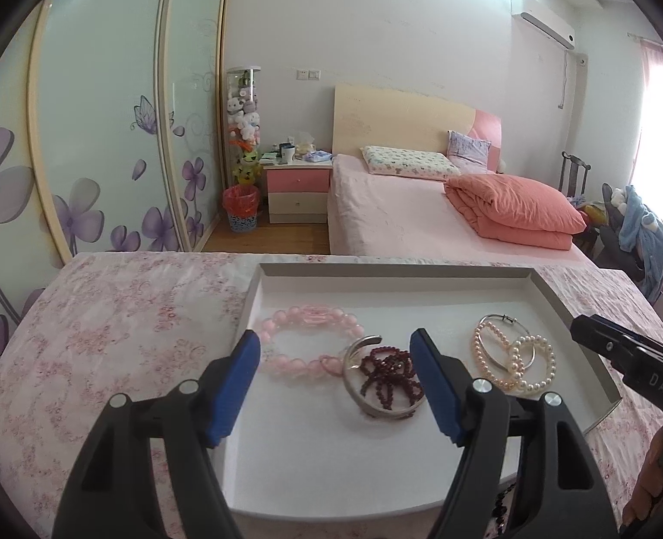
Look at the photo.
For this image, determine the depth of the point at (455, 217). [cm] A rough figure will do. Looks like 117 cm.
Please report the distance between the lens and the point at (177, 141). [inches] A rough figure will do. Estimated at 45 in.
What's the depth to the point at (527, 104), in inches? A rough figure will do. Somewhere near 64 in.
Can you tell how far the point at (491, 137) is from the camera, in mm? 1767 mm.
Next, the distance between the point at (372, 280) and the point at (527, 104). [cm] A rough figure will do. Best guess: 275 cm.
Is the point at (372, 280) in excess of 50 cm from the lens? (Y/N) N
